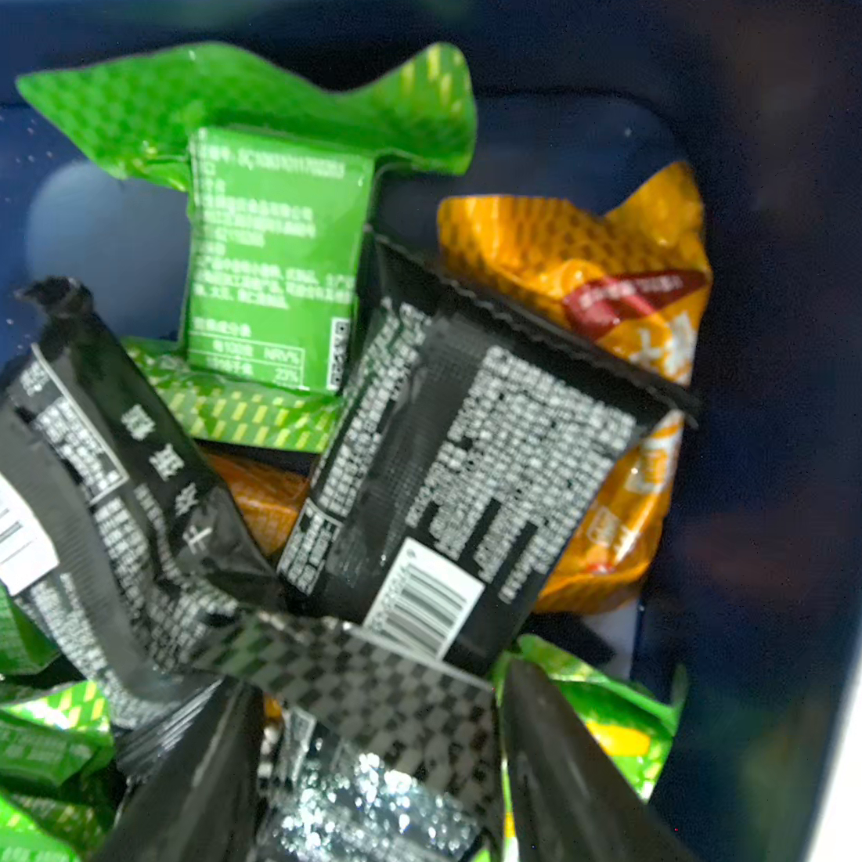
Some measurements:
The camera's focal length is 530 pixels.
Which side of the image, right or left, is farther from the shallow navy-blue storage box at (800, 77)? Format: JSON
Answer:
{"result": "left"}
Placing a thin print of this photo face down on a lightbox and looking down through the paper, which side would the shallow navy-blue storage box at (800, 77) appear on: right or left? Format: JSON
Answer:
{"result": "left"}
